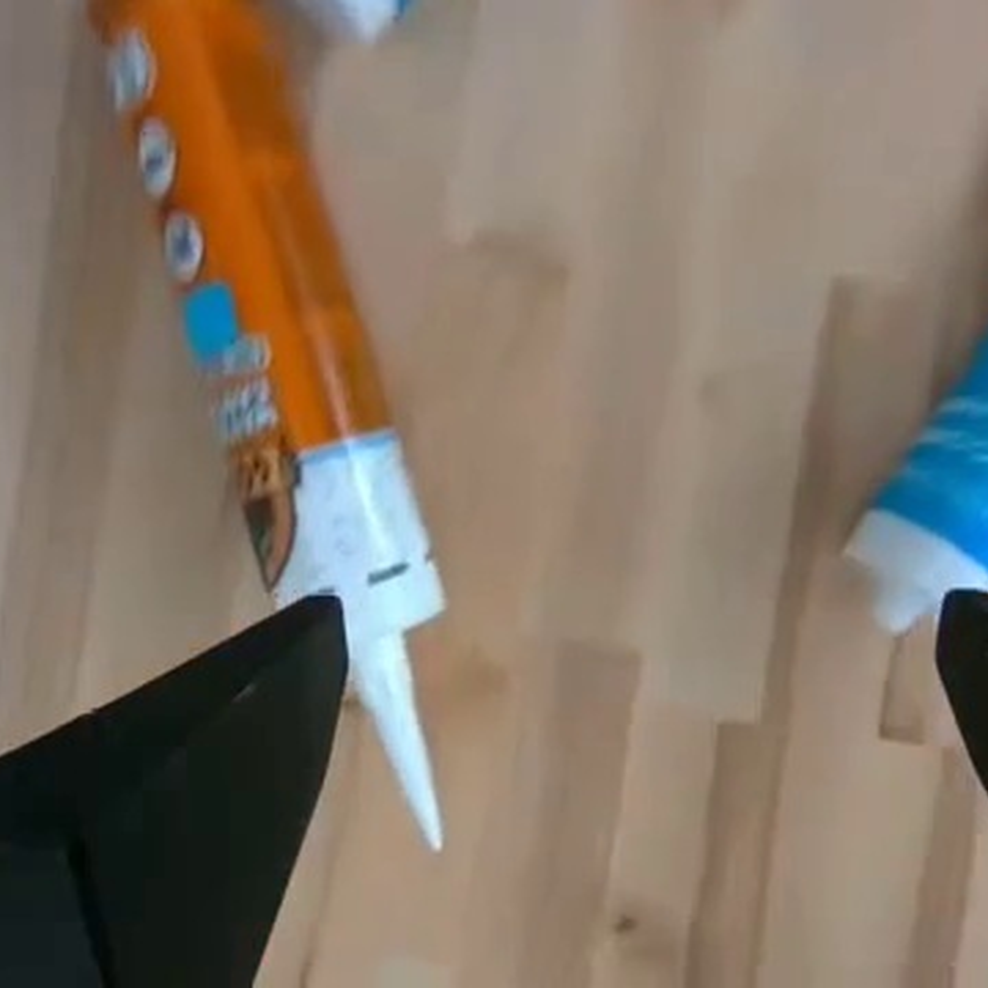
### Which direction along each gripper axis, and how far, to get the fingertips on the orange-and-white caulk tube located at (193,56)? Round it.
Left by 11 cm, up by 8 cm, forward by 16 cm.

